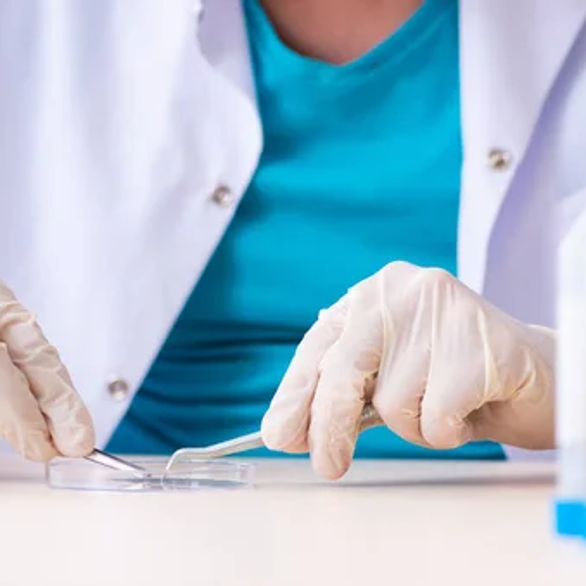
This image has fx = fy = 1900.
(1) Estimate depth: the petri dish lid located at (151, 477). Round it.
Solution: About 33 inches.
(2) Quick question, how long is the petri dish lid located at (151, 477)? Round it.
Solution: About 4 inches.
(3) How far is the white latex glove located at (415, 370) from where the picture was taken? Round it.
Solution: About 33 inches.
